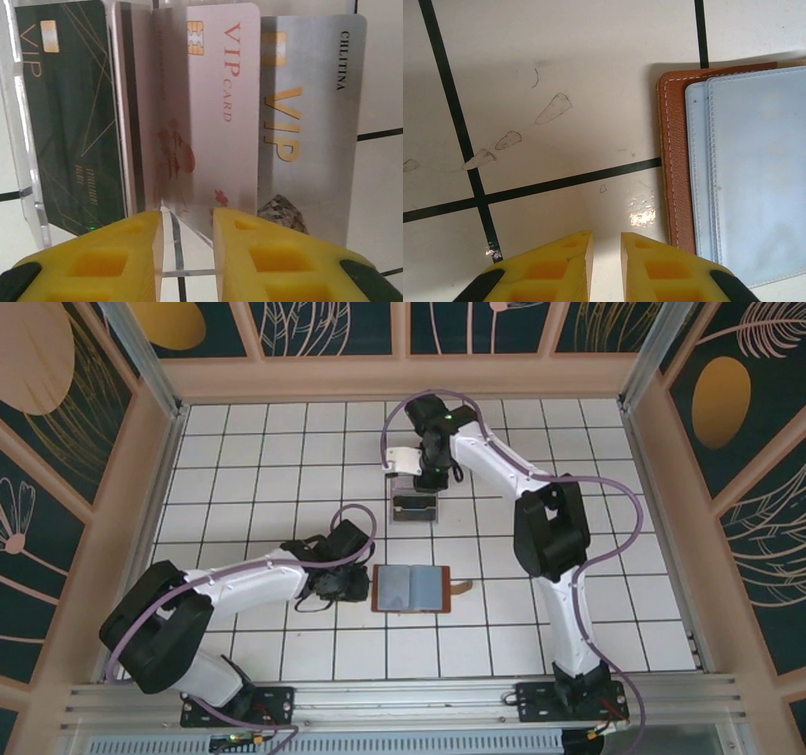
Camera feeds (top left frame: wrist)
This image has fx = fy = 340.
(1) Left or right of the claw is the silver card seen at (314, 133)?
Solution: right
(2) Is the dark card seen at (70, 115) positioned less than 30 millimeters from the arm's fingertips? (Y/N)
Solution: N
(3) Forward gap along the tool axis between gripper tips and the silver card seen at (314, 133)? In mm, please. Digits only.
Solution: 28
